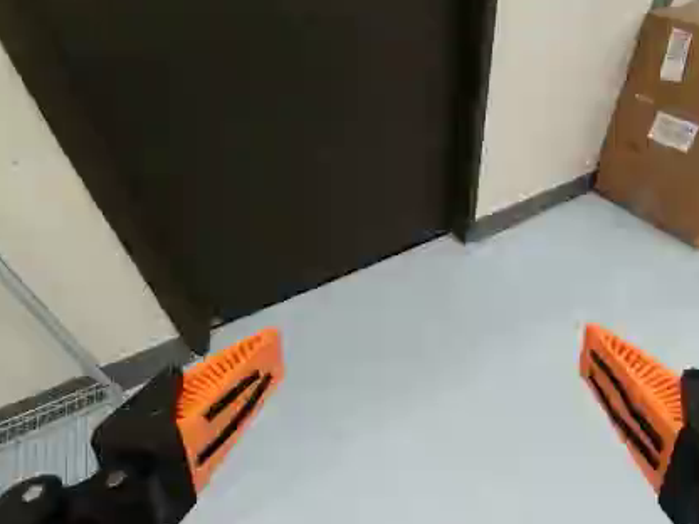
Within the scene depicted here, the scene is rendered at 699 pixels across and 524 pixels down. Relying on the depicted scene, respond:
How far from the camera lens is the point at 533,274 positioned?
1.189 m

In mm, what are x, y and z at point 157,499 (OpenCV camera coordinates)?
(-51, 64, 122)

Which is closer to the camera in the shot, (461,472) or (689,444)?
(689,444)

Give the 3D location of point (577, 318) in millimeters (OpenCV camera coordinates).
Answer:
(639, 162, 1050)

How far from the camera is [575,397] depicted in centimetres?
89.2

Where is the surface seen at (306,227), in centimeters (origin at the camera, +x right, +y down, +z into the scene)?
(-11.2, -9.6, 114.9)

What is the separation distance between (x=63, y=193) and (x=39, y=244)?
4.56 inches

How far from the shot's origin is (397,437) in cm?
89.8

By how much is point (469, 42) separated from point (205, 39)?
0.624 m

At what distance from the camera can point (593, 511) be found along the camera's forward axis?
2.389 ft

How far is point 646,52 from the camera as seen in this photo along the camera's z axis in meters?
1.140

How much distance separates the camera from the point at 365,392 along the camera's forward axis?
39.01 inches

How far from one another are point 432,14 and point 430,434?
0.997 meters

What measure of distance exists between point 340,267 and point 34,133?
74.5 centimetres

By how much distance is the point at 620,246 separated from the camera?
123.5 centimetres

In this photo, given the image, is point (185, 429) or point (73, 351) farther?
point (73, 351)

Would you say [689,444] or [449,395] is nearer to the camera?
[689,444]

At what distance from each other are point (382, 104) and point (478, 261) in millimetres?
573

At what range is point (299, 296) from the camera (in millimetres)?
1253

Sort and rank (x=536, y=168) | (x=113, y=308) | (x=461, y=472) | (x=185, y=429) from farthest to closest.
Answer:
(x=536, y=168) > (x=113, y=308) > (x=461, y=472) > (x=185, y=429)

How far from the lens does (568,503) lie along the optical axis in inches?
29.39

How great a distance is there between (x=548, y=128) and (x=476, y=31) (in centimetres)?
45.9

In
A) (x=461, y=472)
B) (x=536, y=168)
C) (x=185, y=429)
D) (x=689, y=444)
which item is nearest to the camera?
(x=689, y=444)
